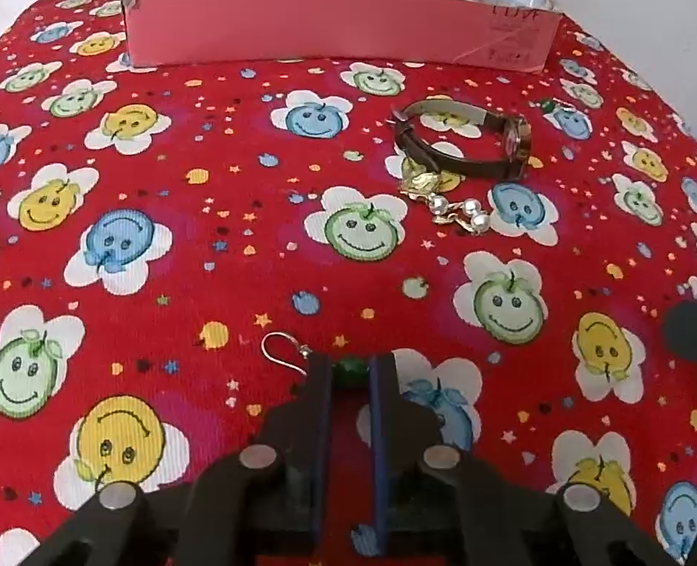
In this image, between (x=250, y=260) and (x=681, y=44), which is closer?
(x=250, y=260)

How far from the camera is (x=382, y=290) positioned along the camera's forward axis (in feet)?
0.487

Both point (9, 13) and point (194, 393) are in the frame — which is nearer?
point (194, 393)

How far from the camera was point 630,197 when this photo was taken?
21.0 centimetres

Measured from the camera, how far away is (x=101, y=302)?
0.131 metres

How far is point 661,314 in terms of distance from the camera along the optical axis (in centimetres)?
16.0

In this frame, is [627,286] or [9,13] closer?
[627,286]

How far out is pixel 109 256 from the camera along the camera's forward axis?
0.141 m

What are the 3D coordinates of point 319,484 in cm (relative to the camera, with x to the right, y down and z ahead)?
(-0.5, 3.7, 7.6)

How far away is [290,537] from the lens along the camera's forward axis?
0.068m

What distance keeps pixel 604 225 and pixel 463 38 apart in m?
0.144

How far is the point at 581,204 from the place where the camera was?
0.197m

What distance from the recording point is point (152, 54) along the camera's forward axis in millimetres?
209

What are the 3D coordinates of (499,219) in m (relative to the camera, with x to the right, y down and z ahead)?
(0.063, -0.026, 0.179)

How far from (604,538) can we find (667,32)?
743 mm

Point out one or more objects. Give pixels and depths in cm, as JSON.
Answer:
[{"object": "pink cardboard box", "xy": [342, 25], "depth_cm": 22.1}, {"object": "green-beaded hook earring", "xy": [349, 368], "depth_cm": 12.8}, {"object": "red cloth", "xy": [209, 246], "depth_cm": 15.0}]

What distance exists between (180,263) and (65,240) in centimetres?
4.9

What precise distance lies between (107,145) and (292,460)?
0.535 feet
